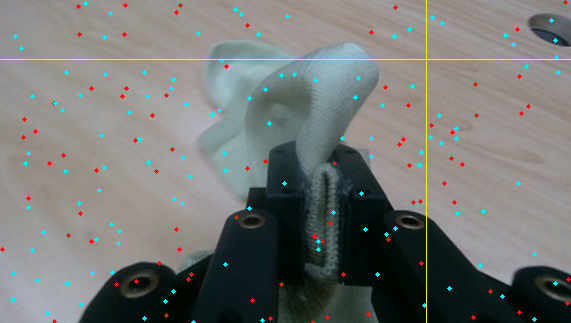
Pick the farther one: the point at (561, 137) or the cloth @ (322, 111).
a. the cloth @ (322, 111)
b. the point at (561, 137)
b
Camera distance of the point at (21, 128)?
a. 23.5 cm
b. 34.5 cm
a
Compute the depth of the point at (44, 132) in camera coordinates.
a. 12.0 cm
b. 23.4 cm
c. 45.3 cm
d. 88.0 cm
b
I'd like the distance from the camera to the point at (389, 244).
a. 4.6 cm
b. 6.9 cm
b
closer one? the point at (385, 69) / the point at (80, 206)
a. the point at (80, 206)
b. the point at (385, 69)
a
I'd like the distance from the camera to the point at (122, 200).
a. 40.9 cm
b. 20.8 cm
b
